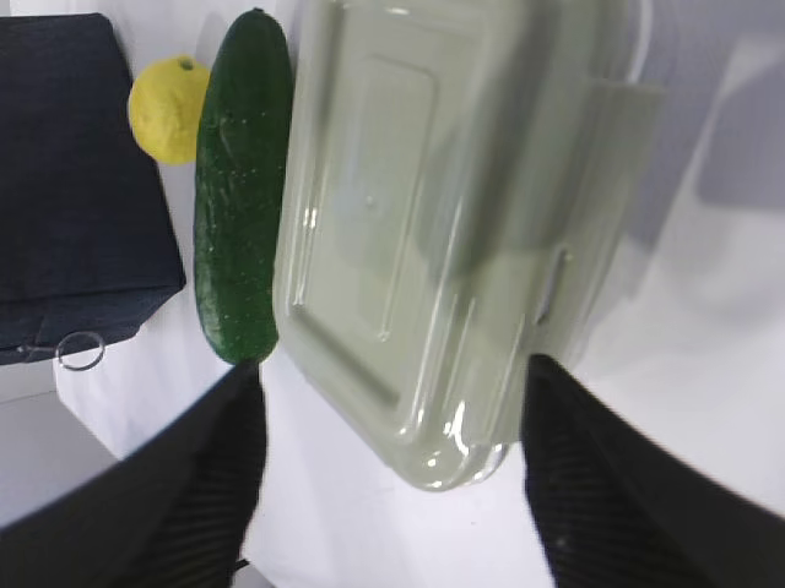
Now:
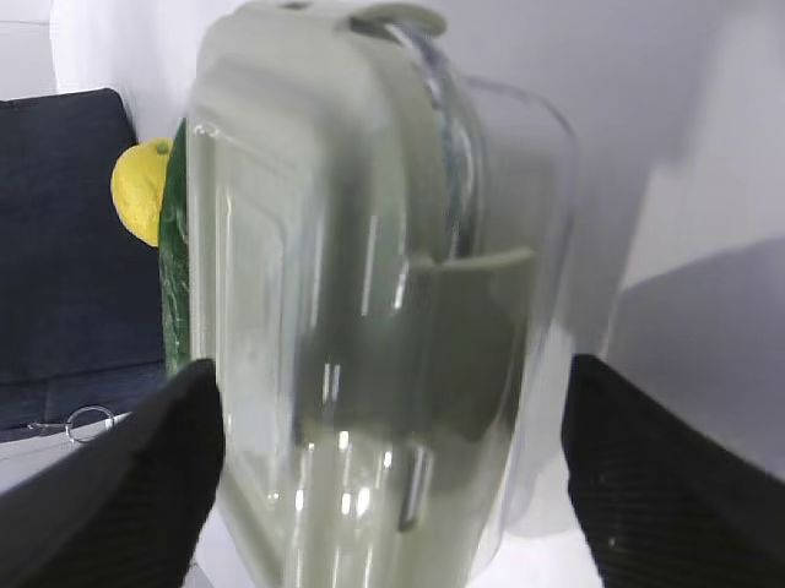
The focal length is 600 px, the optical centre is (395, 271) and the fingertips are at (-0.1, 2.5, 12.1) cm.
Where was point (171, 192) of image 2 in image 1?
[215, 99]
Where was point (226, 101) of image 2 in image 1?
out of view
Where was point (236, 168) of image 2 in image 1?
[375, 33]
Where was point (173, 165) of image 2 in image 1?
[220, 72]
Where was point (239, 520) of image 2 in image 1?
[338, 365]
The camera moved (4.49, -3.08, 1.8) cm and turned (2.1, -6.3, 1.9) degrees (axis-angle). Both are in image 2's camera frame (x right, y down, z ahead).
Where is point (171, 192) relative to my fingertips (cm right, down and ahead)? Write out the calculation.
Match in image 1: (215, 99)
Lens distortion: small
Without the rotation = (215, 99) rotated by (-2.1, 6.3, -1.9) degrees = (281, 132)
Parallax in x = 281 - 171 = 110 px
Pixels from centre = 281 - 395 = -114 px
Depth = (focal length × move right - pixels from centre × move ahead) / parallax = (600 × 4.49 - (-114) × 1.8) / 110 = (2694 - (-205.2)) / 110 = 2899.2 / 110 = 26.4 cm
Right of the camera = (x - centre x) × depth / focal length = (171 - 395) × 26.4 / 600 = -9.9 cm
Down from the camera = (y - centre y) × depth / focal length = (192 - 271) × 26.4 / 600 = -3.5 cm
From the fingertips = (right, down, depth) - fingertips = (-9.9, -3.5, 26.4) - (-0.1, 2.5, 12.1) = (-9.8, -6.0, 14.3) cm
Between the fingers? no
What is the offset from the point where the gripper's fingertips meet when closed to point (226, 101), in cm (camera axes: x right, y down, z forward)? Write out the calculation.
Match in image 1: out of view, so can't triangulate
Depth by eye ≈ 12.7 cm
Right of the camera = (x - centre x) × depth / focal length = (226 - 395) × 12.7 / 600 = -3.6 cm
Down from the camera = (y - centre y) × depth / focal length = (101 - 271) × 12.7 / 600 = -3.6 cm
From the fingertips = (right, down, depth) - fingertips = (-3.6, -3.6, 12.7) - (-0.1, 2.5, 12.1) = (-3.5, -6.1, 0.6) cm
Between the fingers? no
